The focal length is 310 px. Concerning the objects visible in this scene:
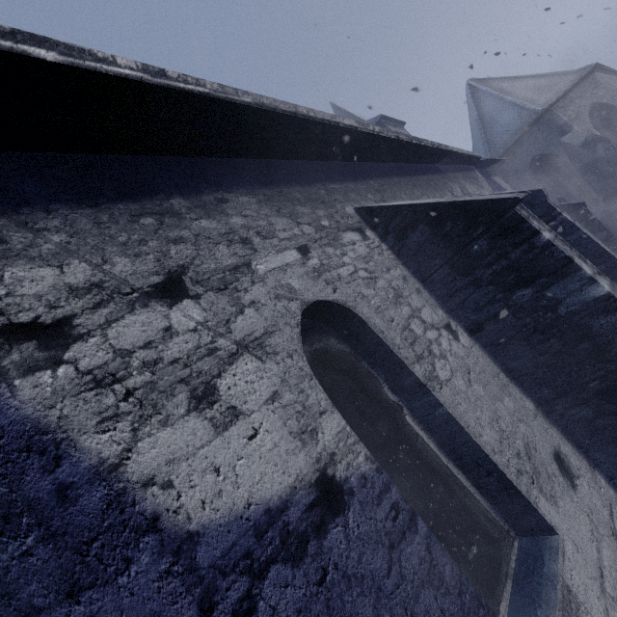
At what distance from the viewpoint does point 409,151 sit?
19.5ft

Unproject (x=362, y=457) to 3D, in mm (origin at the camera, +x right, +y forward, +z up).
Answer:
(342, 1937, -935)

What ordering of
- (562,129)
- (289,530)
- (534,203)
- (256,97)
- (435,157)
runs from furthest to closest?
(562,129) → (435,157) → (534,203) → (256,97) → (289,530)

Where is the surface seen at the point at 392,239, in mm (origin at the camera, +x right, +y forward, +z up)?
(1025, 3748, 837)

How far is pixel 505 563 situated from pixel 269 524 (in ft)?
7.21

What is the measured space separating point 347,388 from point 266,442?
110cm

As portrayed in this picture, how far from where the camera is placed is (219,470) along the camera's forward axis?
4.91 feet

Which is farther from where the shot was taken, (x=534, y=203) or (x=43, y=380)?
(x=534, y=203)

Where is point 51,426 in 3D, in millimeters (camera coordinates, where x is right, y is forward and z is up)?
(-1070, 1285, -492)

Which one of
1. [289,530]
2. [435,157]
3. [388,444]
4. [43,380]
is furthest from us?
[435,157]

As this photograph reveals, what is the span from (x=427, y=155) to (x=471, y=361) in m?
5.41

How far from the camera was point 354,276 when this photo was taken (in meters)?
3.07

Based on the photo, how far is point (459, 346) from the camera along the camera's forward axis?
10.8 feet

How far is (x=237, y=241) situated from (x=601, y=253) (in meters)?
7.00

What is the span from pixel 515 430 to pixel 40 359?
3.64 meters

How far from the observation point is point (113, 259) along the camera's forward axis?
186 cm

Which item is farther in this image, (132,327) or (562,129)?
(562,129)

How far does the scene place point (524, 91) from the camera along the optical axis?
15.0 m

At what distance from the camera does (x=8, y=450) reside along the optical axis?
118cm

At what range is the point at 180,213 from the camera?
2.37m

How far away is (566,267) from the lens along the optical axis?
2857 millimetres

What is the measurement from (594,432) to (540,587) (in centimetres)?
179

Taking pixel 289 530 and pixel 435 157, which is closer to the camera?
pixel 289 530
